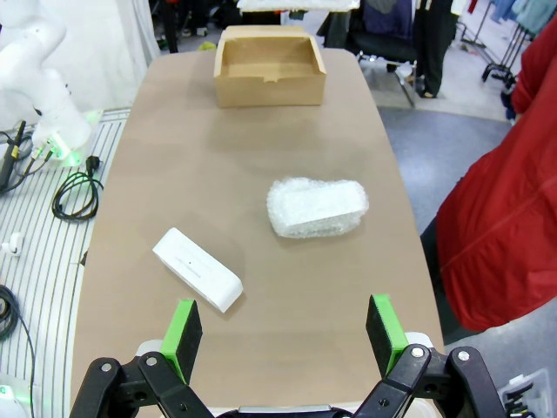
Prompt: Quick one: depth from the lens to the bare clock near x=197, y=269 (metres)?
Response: 0.417

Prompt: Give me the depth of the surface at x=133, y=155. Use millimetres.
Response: 616

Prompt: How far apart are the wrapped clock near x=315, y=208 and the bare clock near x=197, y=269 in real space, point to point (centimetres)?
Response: 18.9

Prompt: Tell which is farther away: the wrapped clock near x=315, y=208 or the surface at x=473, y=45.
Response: surface at x=473, y=45

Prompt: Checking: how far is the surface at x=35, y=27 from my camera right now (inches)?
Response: 17.7

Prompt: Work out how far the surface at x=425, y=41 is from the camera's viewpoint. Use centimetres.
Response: 186.4

